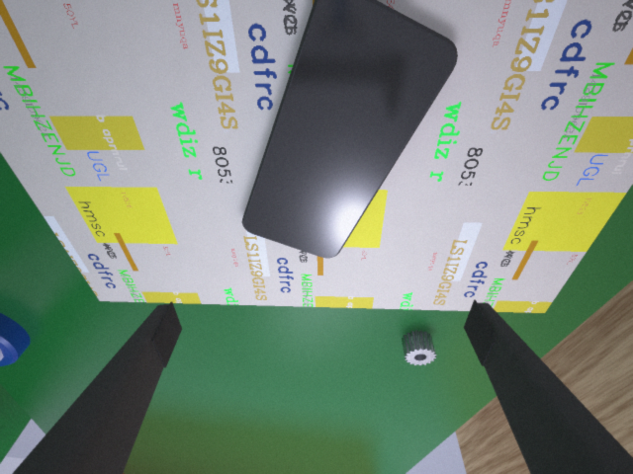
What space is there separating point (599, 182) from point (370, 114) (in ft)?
0.517

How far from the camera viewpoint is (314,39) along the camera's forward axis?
0.159m

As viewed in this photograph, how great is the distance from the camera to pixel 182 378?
0.401 metres

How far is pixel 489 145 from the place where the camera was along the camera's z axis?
19.7cm

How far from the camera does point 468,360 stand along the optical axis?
347 millimetres

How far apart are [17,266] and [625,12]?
44.8cm

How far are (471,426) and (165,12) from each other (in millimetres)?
989

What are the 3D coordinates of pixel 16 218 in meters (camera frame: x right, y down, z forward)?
(-0.231, -0.014, 0.251)

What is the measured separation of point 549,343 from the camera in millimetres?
321

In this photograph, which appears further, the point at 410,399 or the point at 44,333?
the point at 410,399

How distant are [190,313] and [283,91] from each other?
23.1 centimetres

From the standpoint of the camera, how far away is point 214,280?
0.931ft

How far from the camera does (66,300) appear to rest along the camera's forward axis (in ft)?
1.027

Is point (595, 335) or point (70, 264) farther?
point (595, 335)

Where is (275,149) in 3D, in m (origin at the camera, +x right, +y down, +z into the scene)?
(-0.025, -0.053, 0.196)

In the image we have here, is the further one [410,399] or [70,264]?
[410,399]

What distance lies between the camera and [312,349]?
0.346 m
